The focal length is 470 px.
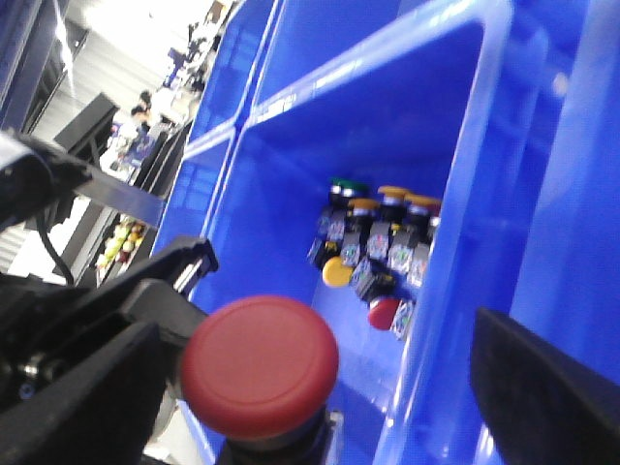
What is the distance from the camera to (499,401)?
0.103 meters

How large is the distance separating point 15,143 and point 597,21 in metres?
0.229

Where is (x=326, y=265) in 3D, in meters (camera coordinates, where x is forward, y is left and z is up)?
(0.531, -0.015, -0.049)

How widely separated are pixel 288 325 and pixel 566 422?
75 mm

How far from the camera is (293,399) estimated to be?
117 millimetres

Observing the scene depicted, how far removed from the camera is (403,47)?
11.41 inches

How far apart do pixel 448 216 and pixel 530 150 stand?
5.1 cm

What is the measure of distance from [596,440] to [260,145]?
1.749 ft

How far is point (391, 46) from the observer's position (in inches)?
11.96

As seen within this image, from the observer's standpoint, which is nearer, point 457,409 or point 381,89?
point 457,409

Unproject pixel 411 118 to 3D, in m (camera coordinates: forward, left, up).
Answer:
(0.387, -0.079, 0.084)

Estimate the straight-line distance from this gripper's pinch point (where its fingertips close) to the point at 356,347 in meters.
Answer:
0.382

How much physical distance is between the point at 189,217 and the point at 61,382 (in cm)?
85.0

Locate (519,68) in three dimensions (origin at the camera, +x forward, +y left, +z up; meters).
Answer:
(0.216, -0.093, 0.069)

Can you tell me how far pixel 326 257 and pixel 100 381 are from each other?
18.44 inches

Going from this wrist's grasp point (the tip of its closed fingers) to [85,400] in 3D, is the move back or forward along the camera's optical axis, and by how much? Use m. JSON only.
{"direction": "back", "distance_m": 0.036}

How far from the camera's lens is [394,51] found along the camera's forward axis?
11.75 inches

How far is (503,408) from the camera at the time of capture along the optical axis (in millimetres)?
101

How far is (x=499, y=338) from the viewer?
0.330 feet

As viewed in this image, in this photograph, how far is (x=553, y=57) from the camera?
0.225 metres

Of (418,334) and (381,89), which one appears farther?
(381,89)

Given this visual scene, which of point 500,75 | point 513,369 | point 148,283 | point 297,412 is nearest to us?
point 513,369

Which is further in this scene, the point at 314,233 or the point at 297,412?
the point at 314,233

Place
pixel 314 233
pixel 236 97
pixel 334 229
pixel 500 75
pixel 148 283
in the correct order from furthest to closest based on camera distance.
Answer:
pixel 236 97, pixel 314 233, pixel 334 229, pixel 500 75, pixel 148 283

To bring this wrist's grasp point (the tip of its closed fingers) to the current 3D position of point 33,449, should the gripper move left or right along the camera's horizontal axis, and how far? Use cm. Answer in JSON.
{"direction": "left", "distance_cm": 4.0}

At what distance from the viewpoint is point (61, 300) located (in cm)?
18.4

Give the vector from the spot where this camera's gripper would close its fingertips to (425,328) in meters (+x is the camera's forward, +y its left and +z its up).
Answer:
(0.081, -0.046, -0.013)
